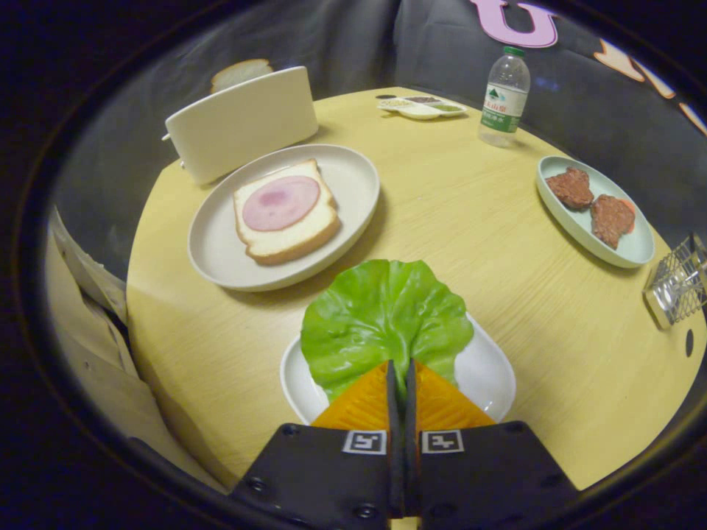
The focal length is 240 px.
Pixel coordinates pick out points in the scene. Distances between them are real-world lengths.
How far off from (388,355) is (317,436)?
0.267 feet

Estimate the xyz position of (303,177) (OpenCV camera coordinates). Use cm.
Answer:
(-5.8, -10.6, 24.1)

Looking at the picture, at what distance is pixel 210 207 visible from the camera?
0.787 feet

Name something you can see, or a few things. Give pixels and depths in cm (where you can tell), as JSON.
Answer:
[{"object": "clear water bottle", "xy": [504, 99]}, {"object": "small flat divided dish", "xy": [421, 107], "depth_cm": 37.0}, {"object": "pale round plate", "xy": [347, 184], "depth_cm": 24.5}, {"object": "round wooden worktop", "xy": [487, 243], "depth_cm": 19.5}, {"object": "light blue oval plate", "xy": [631, 246]}, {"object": "cream toaster", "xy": [241, 121]}]

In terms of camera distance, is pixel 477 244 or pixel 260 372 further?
pixel 477 244

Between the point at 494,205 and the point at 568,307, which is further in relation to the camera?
the point at 494,205

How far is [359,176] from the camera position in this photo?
243mm

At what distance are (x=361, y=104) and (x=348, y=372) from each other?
0.607 metres

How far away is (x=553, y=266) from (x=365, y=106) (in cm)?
53.1

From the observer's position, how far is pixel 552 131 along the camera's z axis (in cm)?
31.8

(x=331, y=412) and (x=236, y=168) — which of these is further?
(x=236, y=168)

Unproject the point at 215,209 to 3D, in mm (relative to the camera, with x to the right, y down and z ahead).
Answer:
(-168, -75, 246)

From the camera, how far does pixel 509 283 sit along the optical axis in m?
0.169

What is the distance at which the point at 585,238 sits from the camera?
0.156 m

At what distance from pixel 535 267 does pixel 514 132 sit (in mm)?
271

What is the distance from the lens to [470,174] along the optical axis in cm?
25.2

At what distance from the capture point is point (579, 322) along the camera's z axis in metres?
0.134

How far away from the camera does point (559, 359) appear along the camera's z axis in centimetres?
12.3
